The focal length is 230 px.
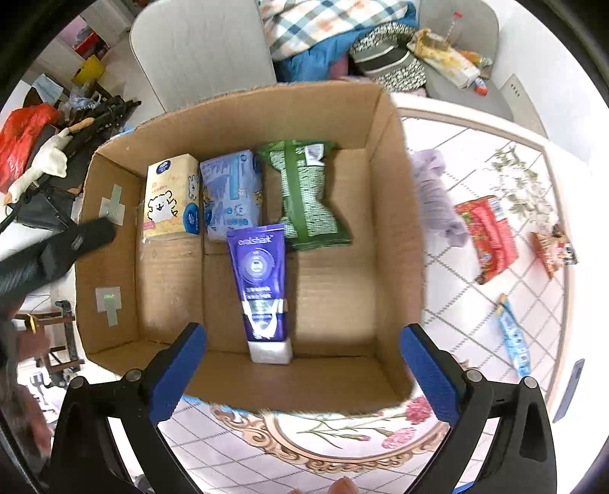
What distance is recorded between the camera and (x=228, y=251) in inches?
10.13

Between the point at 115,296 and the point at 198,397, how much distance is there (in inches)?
7.41

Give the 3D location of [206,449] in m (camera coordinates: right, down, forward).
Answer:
(-0.146, 0.290, 0.244)

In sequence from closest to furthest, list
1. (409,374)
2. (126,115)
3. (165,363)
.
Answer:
(165,363), (409,374), (126,115)

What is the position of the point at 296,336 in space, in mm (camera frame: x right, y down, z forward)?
(-7, 83, 239)

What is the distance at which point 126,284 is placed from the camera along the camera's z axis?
247 millimetres

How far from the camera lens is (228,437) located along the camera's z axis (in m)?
0.24

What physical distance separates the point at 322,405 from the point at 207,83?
0.81m

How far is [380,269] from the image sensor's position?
0.723 ft

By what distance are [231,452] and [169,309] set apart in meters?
0.23

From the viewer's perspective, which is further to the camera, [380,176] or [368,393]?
[380,176]

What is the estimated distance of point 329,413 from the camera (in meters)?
0.13

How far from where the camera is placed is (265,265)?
0.22 metres

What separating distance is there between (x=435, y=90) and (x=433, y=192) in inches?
27.18

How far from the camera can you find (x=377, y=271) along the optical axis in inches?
9.19

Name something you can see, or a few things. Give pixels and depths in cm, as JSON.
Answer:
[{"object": "brown cardboard box", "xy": [396, 213], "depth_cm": 17.1}, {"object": "purple toothpaste tube", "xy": [261, 279], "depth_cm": 21.9}]

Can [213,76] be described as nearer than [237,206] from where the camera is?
No

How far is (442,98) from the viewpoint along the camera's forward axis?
1.789ft
